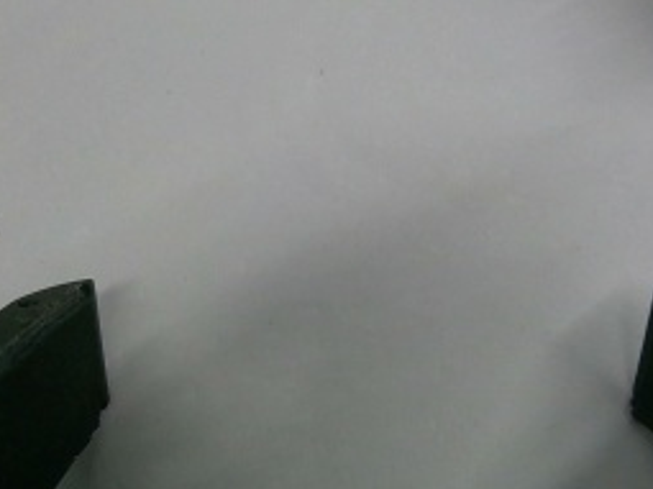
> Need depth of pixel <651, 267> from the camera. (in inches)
4.3
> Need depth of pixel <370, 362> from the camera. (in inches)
4.0
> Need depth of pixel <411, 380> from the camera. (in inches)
3.9
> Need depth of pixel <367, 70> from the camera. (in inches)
5.3
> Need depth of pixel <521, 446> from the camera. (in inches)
3.7
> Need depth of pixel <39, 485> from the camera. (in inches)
2.7
